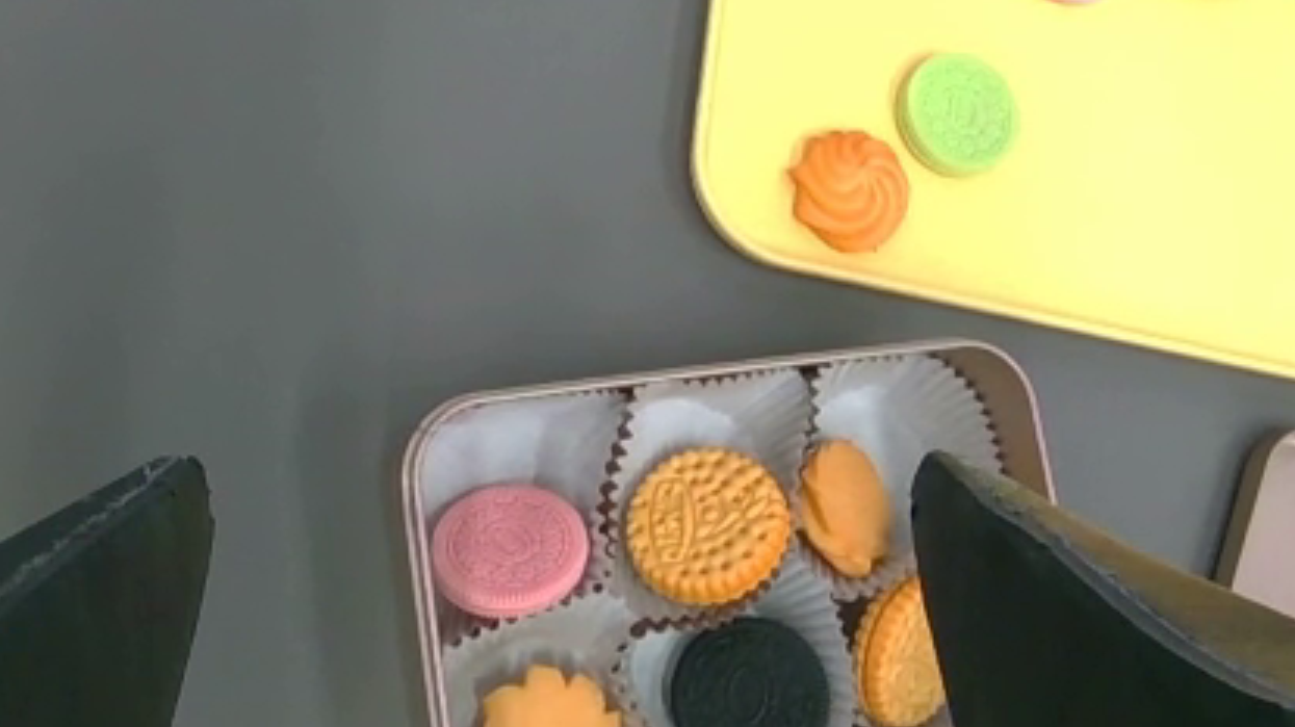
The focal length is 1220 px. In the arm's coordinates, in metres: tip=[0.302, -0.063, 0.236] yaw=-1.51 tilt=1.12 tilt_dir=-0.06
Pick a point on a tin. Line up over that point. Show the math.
Tin: at (419, 516)
Going straight down, the gripper lands at: (375, 565)
Gap right in the picture ≈ 0.009 m
Gap up in the picture ≈ 0.011 m
Picture right, in the arm's axes = (cos(yaw), sin(yaw)) = (cos(-1.51), sin(-1.51)) = (0.061, -0.998)
Picture up, in the arm's axes = (-sin(yaw), cos(yaw)) = (0.998, 0.061)
Move = gap right * picture right + gap up * picture up = 0.009 * (0.061, -0.998) + 0.011 * (0.998, 0.061) = (0.012, -0.008) m
Goal = tip + move = (0.302, -0.063) + (0.012, -0.008) = (0.314, -0.071) m
Length of the move = sqrt(0.012^2 + (-0.008)^2) = 0.014 m
Lined up already (within 0.02 m)? 0.014 < 0.02, so yes
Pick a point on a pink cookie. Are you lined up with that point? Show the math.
Pink cookie: at (510, 547)
Going straight down, the gripper lands at: (375, 565)
Gap right in the picture ≈ 0.035 m
Gap up in the picture ≈ 0.004 m
Picture right, in the arm's axes = (cos(yaw), sin(yaw)) = (cos(-1.51), sin(-1.51)) = (0.061, -0.998)
Picture up, in the arm's axes = (-sin(yaw), cos(yaw)) = (0.998, 0.061)
Move = gap right * picture right + gap up * picture up = 0.035 * (0.061, -0.998) + 0.004 * (0.998, 0.061) = (0.006, -0.035) m
Goal = tip + move = (0.302, -0.063) + (0.006, -0.035) = (0.308, -0.098) m
Length of the move = sqrt(0.006^2 + (-0.035)^2) = 0.036 m
Lined up (within 0.02 m)? 0.036 >= 0.02, so no
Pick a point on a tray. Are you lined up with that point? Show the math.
Tray: at (1162, 173)
Going straight down, the gripper lands at: (375, 565)
Gap right in the picture ≈ 0.281 m
Gap up in the picture ≈ 0.144 m
Picture right, in the arm's axes = (cos(yaw), sin(yaw)) = (cos(-1.51), sin(-1.51)) = (0.061, -0.998)
Picture up, in the arm's axes = (-sin(yaw), cos(yaw)) = (0.998, 0.061)
Move = gap right * picture right + gap up * picture up = 0.281 * (0.061, -0.998) + 0.144 * (0.998, 0.061) = (0.161, -0.272) m
Goal = tip + move = (0.302, -0.063) + (0.161, -0.272) = (0.463, -0.335) m
Length of the move = sqrt(0.161^2 + (-0.272)^2) = 0.316 m
Lined up (within 0.02 m)? 0.316 >= 0.02, so no
